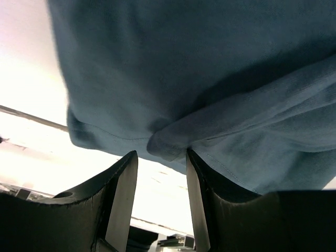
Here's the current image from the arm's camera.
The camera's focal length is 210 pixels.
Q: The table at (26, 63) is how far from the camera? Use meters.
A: Roughly 0.134m.
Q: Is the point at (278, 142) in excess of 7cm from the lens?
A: yes
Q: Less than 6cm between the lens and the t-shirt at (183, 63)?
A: no
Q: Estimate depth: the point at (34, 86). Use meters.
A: I'd estimate 0.154m.
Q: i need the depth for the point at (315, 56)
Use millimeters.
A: It's roughly 86mm from the lens.
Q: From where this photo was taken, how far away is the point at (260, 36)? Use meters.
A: Somewhere near 0.084m.
